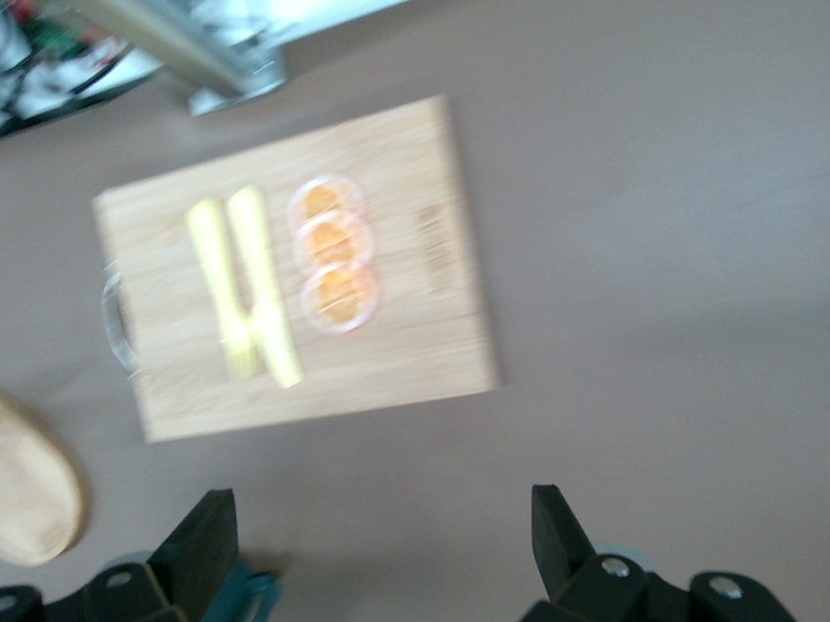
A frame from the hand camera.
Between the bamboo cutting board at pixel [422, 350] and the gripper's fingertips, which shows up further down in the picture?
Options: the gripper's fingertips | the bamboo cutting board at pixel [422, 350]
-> the gripper's fingertips
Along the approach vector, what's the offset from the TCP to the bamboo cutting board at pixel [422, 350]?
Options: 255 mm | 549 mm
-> 255 mm
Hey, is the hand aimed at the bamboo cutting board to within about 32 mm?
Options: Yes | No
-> Yes
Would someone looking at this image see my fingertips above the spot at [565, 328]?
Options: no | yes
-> no
